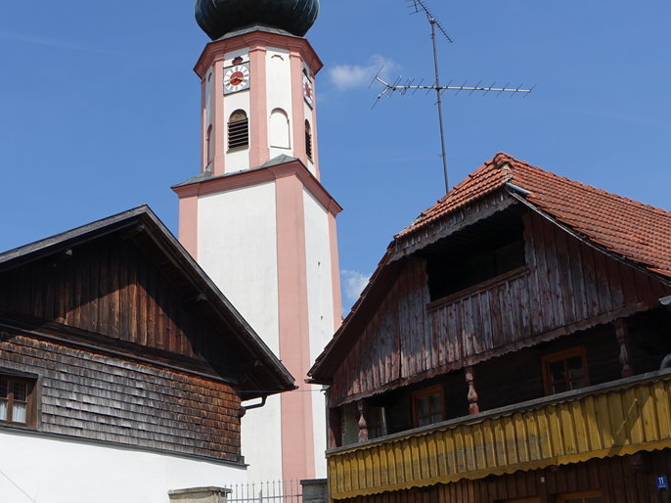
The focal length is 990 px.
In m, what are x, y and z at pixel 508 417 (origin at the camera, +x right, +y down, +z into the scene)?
(2.58, 2.49, 14.91)

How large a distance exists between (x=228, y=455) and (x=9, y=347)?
6969 millimetres

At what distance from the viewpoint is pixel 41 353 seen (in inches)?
781

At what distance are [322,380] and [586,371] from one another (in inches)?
243

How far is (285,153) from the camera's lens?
3573cm

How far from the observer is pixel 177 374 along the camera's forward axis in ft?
75.8

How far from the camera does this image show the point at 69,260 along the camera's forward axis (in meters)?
21.0

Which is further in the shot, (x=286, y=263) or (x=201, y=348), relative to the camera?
(x=286, y=263)

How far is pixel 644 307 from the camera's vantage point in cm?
1368

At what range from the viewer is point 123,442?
2100 centimetres

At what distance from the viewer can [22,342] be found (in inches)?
768

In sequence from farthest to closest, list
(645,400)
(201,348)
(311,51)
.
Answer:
(311,51)
(201,348)
(645,400)

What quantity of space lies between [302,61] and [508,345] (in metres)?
24.3

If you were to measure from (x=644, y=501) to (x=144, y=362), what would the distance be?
12.5 metres

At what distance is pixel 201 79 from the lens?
127 feet

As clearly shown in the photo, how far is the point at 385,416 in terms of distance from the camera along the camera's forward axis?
1983 centimetres

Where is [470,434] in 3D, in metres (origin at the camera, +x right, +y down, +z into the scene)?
(2.12, 2.86, 15.53)

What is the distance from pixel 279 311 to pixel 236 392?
7142 millimetres

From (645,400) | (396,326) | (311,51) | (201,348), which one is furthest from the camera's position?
(311,51)

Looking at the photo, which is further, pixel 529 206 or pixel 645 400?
pixel 529 206

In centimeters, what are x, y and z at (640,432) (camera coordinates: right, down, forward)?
(386, 230, 1279)

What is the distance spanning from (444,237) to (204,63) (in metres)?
23.1

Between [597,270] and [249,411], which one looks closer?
[597,270]
